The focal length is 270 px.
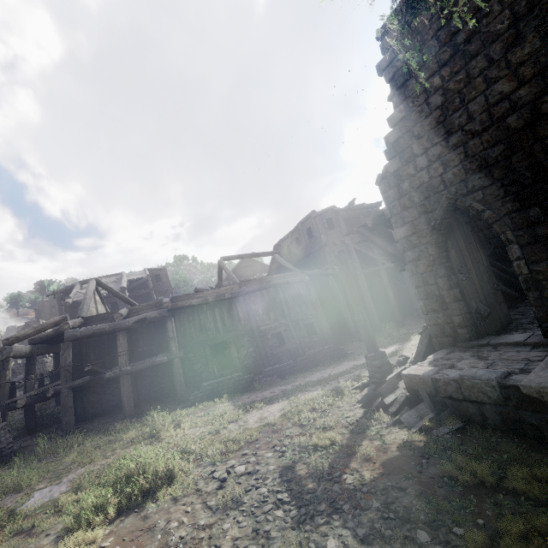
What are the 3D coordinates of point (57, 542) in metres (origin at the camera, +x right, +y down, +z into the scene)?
(-3.83, 4.75, 4.85)

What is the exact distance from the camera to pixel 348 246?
22.2 metres

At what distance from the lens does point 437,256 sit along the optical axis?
8.17 meters

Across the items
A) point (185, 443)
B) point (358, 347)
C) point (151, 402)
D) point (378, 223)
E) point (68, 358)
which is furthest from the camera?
point (358, 347)

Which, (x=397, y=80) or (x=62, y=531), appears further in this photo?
(x=397, y=80)

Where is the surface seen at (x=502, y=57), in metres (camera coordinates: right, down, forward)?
(5.06, -4.80, 6.08)

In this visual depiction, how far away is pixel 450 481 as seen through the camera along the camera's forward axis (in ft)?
14.3

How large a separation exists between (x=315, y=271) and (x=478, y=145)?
13.8 metres

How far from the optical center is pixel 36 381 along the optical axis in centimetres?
2481

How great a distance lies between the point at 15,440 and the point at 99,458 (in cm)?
845

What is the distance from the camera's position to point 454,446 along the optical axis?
16.6ft

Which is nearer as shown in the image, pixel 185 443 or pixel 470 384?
pixel 470 384

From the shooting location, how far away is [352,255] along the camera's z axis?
72.3 ft

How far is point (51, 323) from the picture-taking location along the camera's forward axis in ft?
41.7

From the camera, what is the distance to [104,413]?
45.6 feet

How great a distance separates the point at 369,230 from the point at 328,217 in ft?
37.1

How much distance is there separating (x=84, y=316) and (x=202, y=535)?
14.7m

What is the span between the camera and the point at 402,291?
25828mm

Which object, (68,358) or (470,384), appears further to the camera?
(68,358)

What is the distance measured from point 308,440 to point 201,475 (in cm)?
256

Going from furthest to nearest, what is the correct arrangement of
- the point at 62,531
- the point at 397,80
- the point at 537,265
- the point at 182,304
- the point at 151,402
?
the point at 182,304, the point at 151,402, the point at 397,80, the point at 537,265, the point at 62,531

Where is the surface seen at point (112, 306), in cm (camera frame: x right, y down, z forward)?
(-1850, 378, 3141)

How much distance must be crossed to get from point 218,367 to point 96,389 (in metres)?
7.73
